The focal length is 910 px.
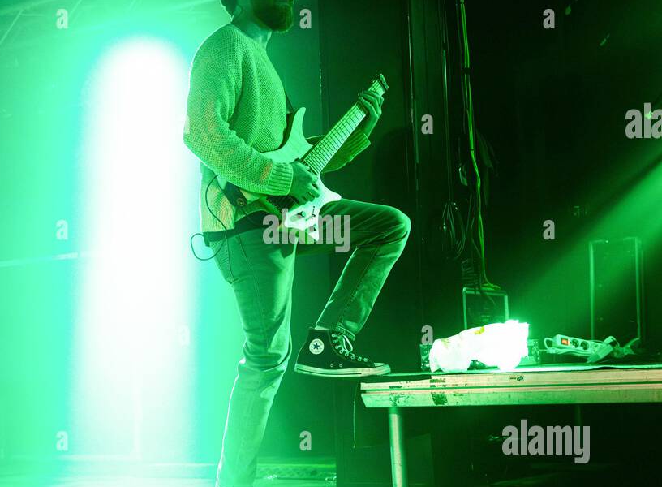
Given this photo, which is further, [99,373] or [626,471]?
[99,373]

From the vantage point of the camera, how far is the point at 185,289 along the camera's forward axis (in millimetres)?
7140

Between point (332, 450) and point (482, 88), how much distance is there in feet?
8.84

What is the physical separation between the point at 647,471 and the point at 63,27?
20.0 ft

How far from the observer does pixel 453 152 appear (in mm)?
5075

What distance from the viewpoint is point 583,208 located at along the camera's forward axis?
627cm

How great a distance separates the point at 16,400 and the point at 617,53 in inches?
229

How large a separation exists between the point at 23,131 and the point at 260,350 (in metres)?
6.21

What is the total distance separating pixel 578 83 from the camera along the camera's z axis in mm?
6453

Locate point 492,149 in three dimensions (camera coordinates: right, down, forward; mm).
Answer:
(1062, -617, 6077)

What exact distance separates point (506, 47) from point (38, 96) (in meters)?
4.57

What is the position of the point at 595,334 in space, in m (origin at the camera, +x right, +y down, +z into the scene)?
(1.70, 0.59, 5.90)

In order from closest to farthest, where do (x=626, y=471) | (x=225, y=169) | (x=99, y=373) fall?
(x=225, y=169)
(x=626, y=471)
(x=99, y=373)

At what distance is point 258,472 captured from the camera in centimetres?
599

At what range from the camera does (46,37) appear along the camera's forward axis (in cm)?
835

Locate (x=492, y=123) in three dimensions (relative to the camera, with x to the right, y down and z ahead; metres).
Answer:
(1.10, -0.82, 6.32)

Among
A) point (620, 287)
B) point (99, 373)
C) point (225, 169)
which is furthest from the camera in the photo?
point (99, 373)

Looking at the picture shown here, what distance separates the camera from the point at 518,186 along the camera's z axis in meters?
6.28

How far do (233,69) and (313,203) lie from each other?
1.87 feet

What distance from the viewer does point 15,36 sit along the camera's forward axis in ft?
27.6

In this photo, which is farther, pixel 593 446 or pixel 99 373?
pixel 99 373

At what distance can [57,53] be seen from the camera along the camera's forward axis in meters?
8.53

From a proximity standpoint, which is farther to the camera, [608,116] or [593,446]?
[608,116]
